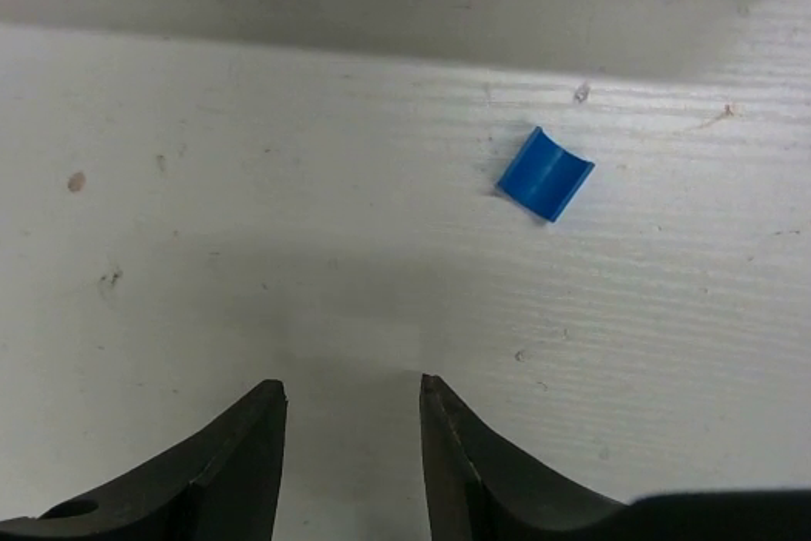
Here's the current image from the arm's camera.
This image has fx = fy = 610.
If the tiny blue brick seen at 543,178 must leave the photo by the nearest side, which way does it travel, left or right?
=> right
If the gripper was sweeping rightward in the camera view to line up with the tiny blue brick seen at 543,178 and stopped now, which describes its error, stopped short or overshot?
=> stopped short
